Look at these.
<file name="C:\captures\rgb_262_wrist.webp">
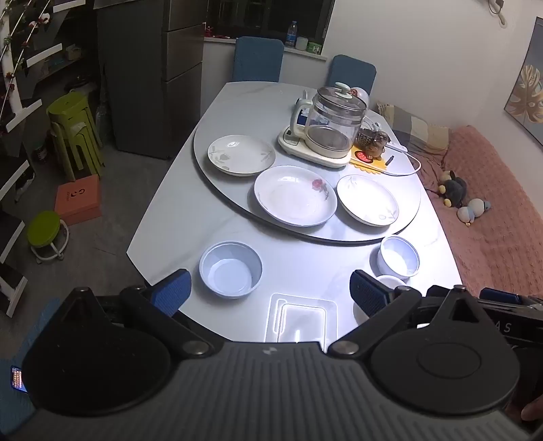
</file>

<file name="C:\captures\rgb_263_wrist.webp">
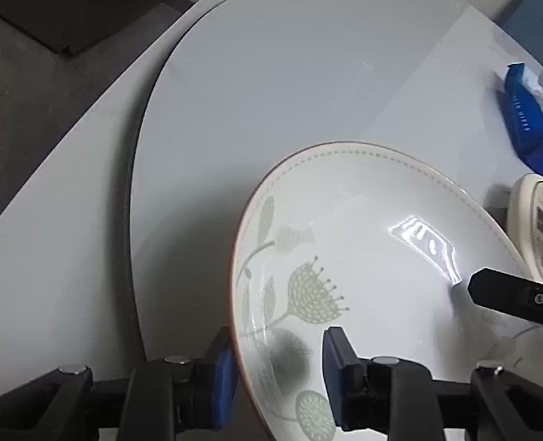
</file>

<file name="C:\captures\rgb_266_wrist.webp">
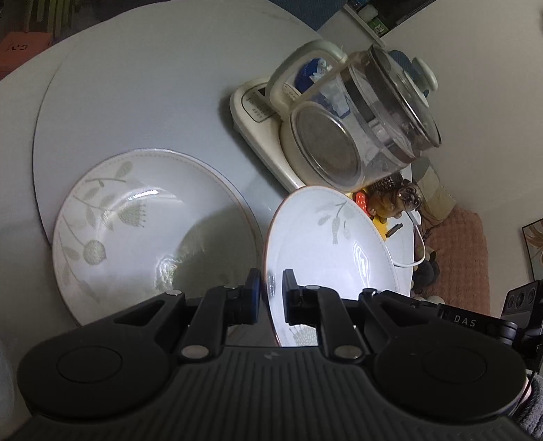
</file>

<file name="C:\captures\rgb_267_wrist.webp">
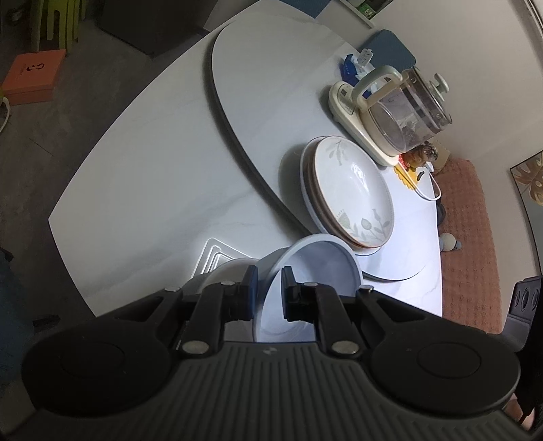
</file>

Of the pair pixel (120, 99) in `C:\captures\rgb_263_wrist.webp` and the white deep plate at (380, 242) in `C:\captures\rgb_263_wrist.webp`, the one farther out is pixel (120, 99) in `C:\captures\rgb_263_wrist.webp`.
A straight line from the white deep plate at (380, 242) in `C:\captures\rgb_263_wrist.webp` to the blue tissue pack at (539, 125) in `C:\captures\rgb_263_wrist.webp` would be 14.6 inches long.
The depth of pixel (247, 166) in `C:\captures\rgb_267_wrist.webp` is 14.3 inches.
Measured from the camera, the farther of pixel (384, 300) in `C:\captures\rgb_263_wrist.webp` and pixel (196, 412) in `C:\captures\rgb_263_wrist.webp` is pixel (384, 300) in `C:\captures\rgb_263_wrist.webp`.
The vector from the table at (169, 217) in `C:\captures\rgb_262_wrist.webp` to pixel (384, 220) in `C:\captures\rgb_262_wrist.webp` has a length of 21.4 inches.
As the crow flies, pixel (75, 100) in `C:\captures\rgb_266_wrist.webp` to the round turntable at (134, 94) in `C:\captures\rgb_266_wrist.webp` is 3.2 inches.
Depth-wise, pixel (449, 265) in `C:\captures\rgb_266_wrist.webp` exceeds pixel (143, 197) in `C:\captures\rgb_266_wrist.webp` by 48.7 inches.
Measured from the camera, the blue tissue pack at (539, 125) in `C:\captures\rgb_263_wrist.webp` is 18.8 inches away.
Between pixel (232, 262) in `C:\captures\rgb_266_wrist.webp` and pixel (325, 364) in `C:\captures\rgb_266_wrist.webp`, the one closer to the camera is pixel (325, 364) in `C:\captures\rgb_266_wrist.webp`.
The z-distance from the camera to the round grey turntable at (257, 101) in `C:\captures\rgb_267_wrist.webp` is 15.9 inches.
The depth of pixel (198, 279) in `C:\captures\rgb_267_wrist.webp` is 10.1 inches.
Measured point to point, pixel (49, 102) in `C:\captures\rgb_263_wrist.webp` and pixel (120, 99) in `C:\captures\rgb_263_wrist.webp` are 43.3 inches apart.
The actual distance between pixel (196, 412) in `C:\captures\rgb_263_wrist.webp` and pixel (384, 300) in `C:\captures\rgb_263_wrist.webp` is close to 5.3 inches.
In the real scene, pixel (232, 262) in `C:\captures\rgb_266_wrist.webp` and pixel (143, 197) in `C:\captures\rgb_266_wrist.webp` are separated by 4.2 inches, point to point.
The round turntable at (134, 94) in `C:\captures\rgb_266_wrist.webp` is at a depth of 10.7 inches.
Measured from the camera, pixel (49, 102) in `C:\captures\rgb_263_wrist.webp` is 48.2 inches away.
